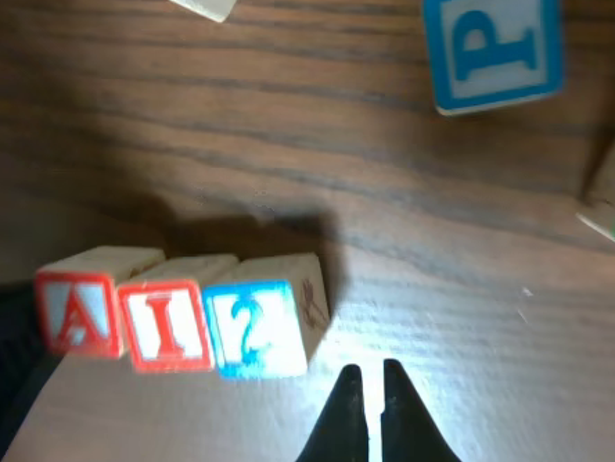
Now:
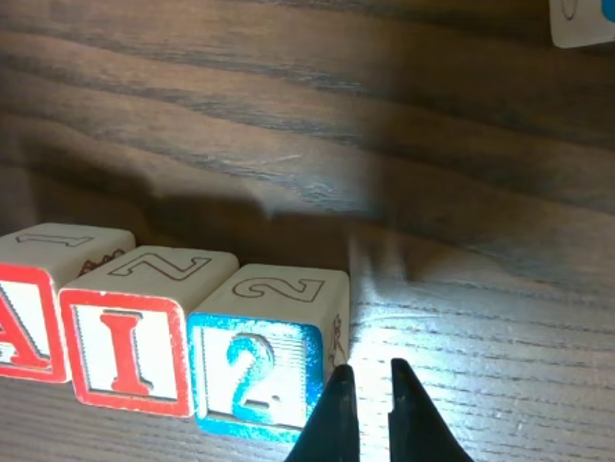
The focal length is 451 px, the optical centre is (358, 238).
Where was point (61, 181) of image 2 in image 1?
[106, 212]
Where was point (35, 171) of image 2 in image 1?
[87, 205]
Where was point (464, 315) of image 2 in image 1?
[395, 305]
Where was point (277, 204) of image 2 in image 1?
[259, 225]
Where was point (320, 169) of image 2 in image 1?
[288, 201]
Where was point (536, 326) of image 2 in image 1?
[447, 312]
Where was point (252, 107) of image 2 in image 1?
[240, 158]
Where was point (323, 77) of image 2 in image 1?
[287, 137]
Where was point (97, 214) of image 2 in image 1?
[131, 235]
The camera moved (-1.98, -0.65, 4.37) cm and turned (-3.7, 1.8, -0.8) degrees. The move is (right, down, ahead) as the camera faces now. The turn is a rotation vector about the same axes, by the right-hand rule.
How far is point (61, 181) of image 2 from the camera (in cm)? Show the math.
Match in image 1: (106, 212)
Lens distortion: small
Without the rotation = (106, 212) rotated by (3.7, -1.8, 0.8) degrees = (86, 178)
Parallax in x = 86 - 61 = 25 px
Pixels from centre = 86 - 358 = -272 px
Depth = (focal length * move right - pixels from centre * move ahead) / parallax = (451 * (-1.98) - (-272) * 4.37) / 25 = (-892.98 - (-1188.64)) / 25 = 295.66 / 25 = 11.8 cm
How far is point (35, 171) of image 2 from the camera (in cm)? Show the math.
Match in image 1: (87, 205)
Lens distortion: small
Without the rotation = (87, 205) rotated by (3.7, -1.8, 0.8) degrees = (66, 171)
Parallax in x = 66 - 35 = 31 px
Pixels from centre = 66 - 358 = -292 px
Depth = (focal length * move right - pixels from centre * move ahead) / parallax = (451 * (-1.98) - (-292) * 4.37) / 31 = (-892.98 - (-1276.04)) / 31 = 383.06 / 31 = 12.4 cm
